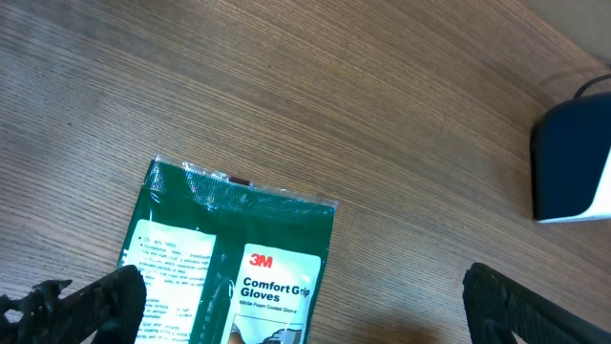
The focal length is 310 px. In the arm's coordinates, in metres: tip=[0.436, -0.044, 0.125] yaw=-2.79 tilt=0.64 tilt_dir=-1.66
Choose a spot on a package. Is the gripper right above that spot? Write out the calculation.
Package: pixel (225, 245)
Spot straight below the gripper: (249, 241)
Offset right in the image ≈ -0.016 m
Offset up in the image ≈ -0.002 m
Image right, in the arm's axes = (cos(yaw), sin(yaw)) = (cos(-2.79), sin(-2.79)) = (-0.939, -0.344)
Image up, in the arm's axes = (-sin(yaw), cos(yaw)) = (0.344, -0.939)
Move = offset right × image right + offset up × image up = -0.016 × (-0.939, -0.344) + (-0.002) × (0.344, -0.939) = (0.014, 0.007) m
Goal = tip + move = (0.436, -0.044) + (0.014, 0.007) = (0.450, -0.037) m
Distance to move = √(0.014² + 0.007²) = 0.016 m
Lined up (within 0.02 m)? 0.016 < 0.02, so yes
